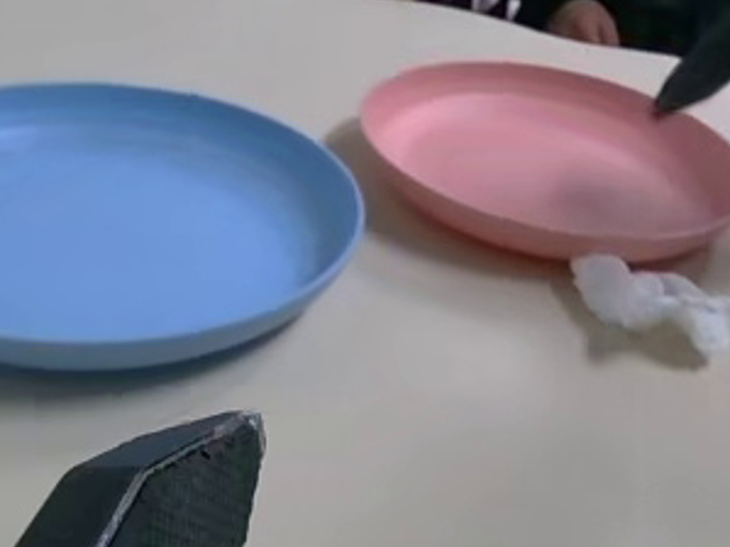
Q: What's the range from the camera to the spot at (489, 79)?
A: It's roughly 52.5cm from the lens.
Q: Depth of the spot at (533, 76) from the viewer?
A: The spot at (533, 76) sits about 52.9cm away.
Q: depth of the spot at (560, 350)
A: 34.5cm or so.
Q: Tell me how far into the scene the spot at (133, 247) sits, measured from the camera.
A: Estimated at 36.2cm.
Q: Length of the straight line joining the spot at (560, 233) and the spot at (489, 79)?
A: It's about 17.5cm.
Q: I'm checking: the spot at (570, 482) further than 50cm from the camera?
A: No.
